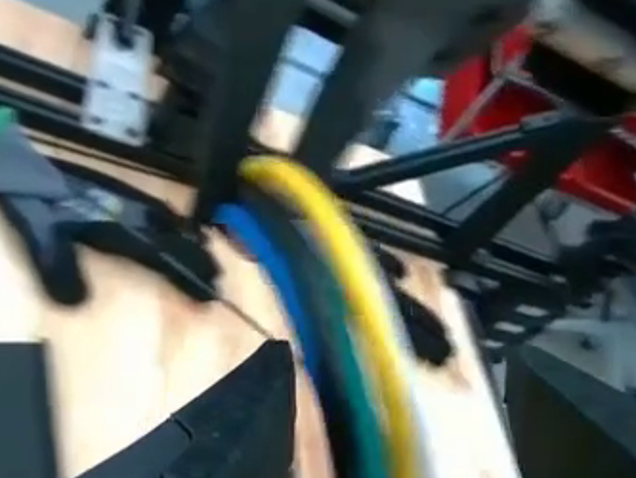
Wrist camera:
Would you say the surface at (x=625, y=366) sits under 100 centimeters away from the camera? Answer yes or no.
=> no
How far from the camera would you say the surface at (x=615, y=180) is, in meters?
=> The z-distance from the camera to the surface at (x=615, y=180) is 2.575 meters.
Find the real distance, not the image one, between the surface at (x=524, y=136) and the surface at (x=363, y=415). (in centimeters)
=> The surface at (x=524, y=136) and the surface at (x=363, y=415) sit about 62.1 centimeters from each other.
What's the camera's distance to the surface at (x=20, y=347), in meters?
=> In camera coordinates, the surface at (x=20, y=347) has a depth of 0.414 meters.
